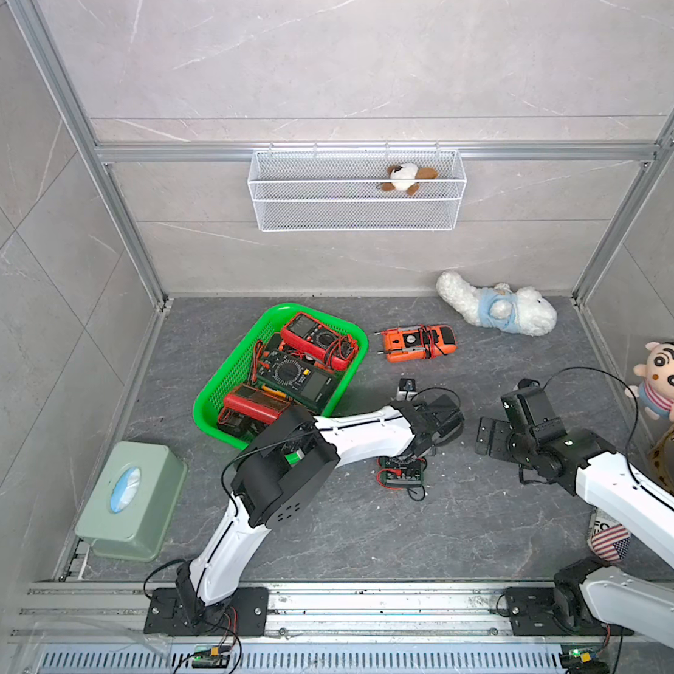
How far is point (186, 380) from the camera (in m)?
1.055
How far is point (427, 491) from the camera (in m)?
0.883
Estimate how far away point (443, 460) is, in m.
0.928
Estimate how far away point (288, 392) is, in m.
0.952
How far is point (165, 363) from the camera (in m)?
1.093
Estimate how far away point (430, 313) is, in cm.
119.3
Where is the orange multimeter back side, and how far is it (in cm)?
(408, 344), 107.6 cm
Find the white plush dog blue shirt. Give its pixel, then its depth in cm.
(485, 307), 108.5 cm
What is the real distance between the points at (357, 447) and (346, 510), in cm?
34.9
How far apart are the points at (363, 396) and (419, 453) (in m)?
0.351
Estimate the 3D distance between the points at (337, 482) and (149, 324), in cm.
71.4
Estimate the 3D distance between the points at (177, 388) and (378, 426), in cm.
60.8
